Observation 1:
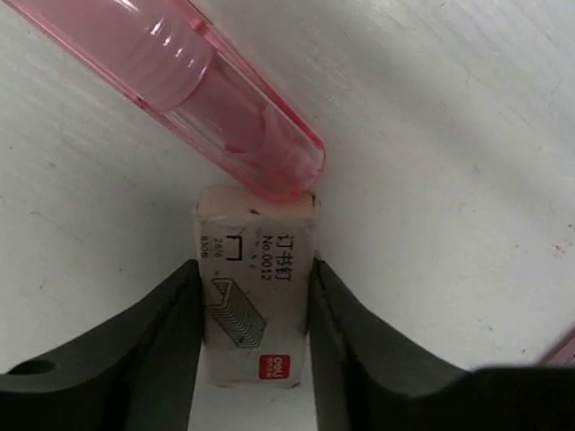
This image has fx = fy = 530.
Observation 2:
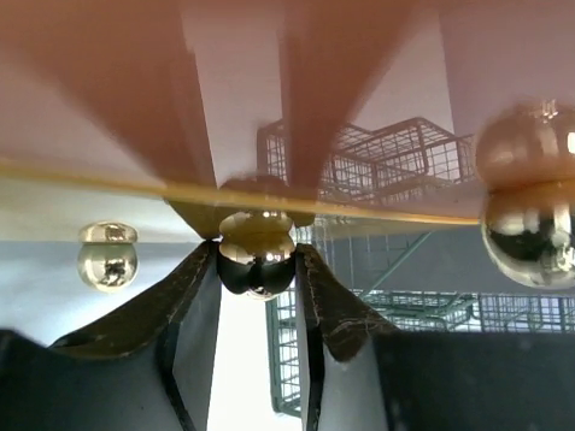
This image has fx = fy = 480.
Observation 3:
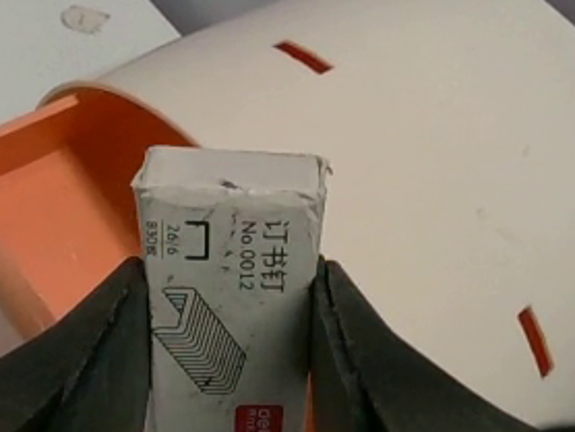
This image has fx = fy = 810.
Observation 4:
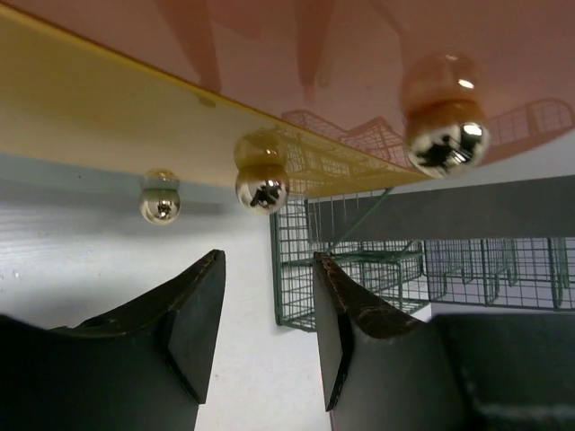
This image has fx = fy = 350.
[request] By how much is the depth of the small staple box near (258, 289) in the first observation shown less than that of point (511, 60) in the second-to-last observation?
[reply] 149 millimeters
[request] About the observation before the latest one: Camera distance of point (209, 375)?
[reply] 137 millimeters
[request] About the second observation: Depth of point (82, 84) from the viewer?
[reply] 46 millimeters
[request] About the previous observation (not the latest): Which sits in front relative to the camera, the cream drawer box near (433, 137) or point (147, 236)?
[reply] point (147, 236)
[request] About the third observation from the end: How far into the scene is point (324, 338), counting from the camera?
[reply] 78 millimeters
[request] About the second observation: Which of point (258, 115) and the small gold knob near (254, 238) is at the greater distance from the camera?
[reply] the small gold knob near (254, 238)
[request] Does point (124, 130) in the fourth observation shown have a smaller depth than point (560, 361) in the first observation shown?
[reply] yes
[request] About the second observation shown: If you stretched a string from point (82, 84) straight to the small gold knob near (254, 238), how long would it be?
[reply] 85 millimeters
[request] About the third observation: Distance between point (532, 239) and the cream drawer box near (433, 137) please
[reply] 44 millimeters
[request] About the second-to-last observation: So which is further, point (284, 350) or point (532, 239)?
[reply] point (532, 239)
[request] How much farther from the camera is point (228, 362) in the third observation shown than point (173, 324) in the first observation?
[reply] 32 millimeters
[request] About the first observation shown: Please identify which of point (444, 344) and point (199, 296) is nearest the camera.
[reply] point (199, 296)
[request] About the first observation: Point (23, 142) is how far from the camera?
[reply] 132 millimeters
